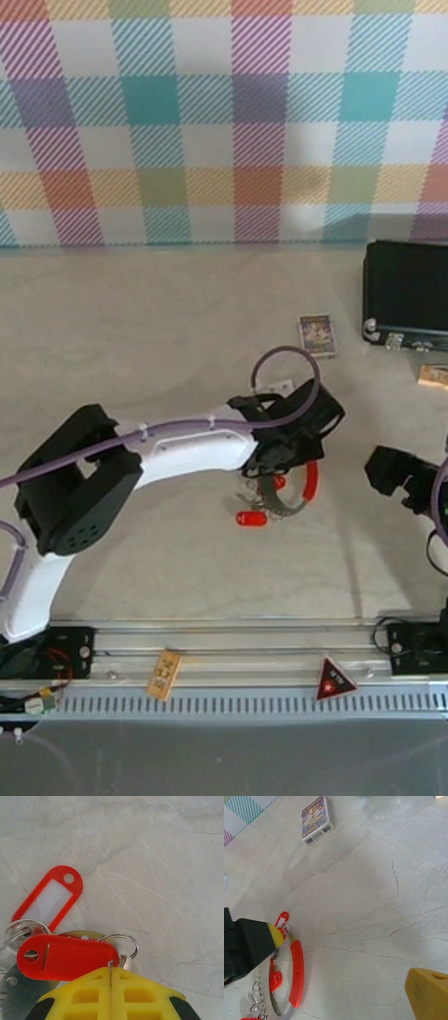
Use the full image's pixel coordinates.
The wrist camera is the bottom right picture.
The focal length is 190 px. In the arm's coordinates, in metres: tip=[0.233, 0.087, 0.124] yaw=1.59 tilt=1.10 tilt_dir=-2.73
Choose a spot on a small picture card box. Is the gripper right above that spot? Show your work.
Small picture card box: pixel (318, 813)
Going straight down, the gripper lands at: (388, 994)
Offset right in the image ≈ -0.052 m
Offset up in the image ≈ 0.293 m
Image right, in the arm's axes = (cos(yaw), sin(yaw)) = (cos(1.59), sin(1.59)) = (-0.019, 1.000)
Image up, in the arm's axes = (-sin(yaw), cos(yaw)) = (-1.000, -0.019)
Move = offset right * image right + offset up * image up = -0.052 * (-0.019, 1.000) + 0.293 * (-1.000, -0.019) = (-0.292, -0.058) m
Goal = tip + move = (0.233, 0.087) + (-0.292, -0.058) = (-0.059, 0.029) m
Length of the move = sqrt((-0.292)^2 + (-0.058)^2) = 0.298 m
Lined up (within 0.02 m)? 0.298 >= 0.02, so no
